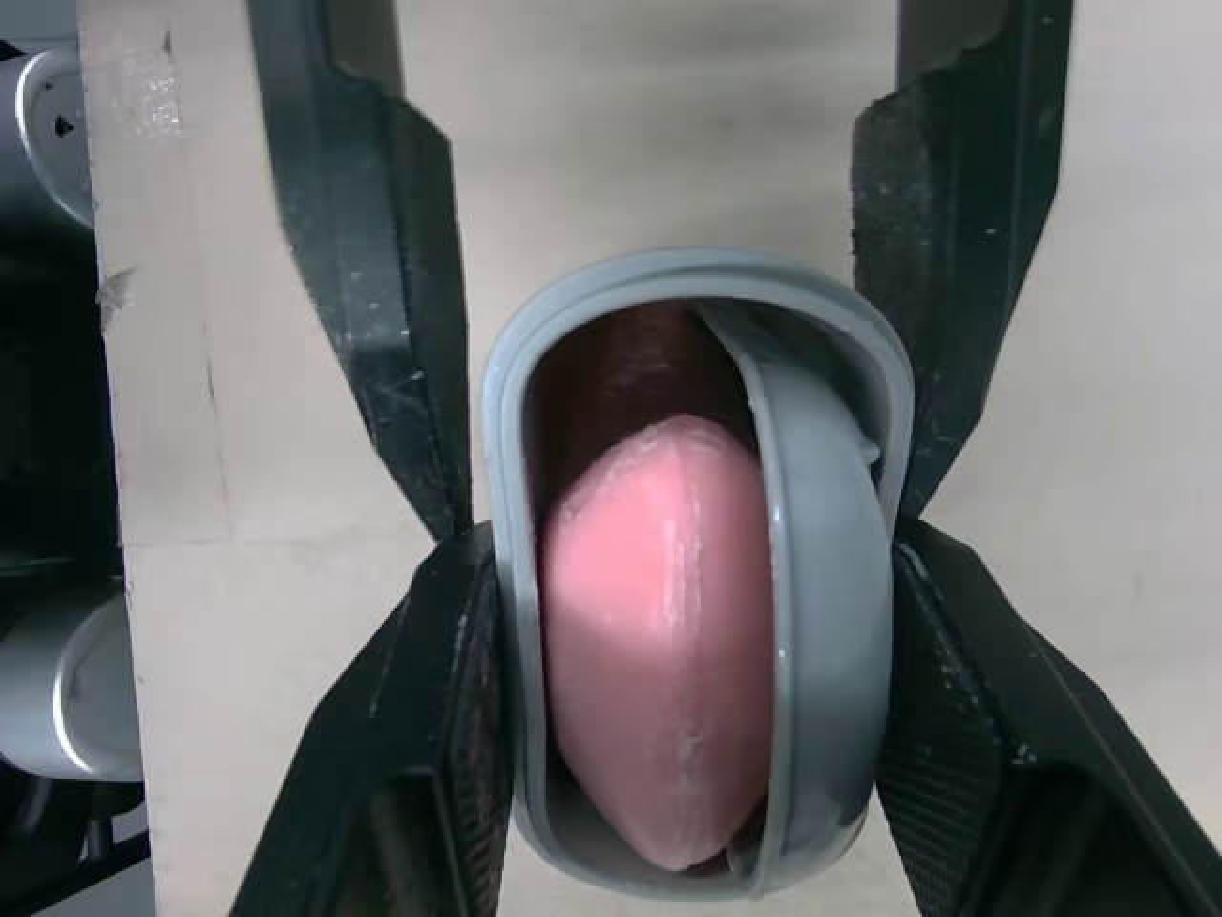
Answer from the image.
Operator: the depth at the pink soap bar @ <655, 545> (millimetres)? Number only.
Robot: 62
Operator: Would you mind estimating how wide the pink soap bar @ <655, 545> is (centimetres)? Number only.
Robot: 2.1
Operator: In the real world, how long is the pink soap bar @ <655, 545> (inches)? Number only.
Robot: 1.6
